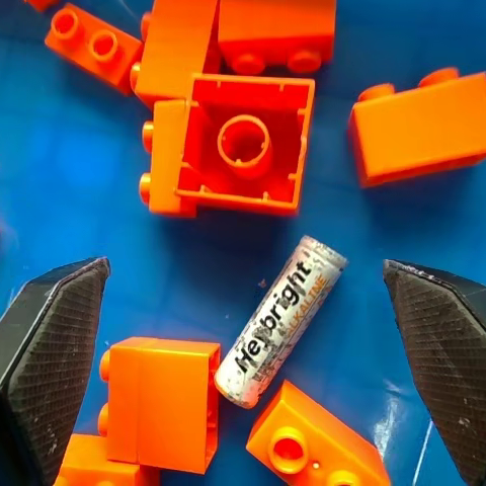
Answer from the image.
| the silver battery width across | 1.4cm. |
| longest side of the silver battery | 4.9cm. |
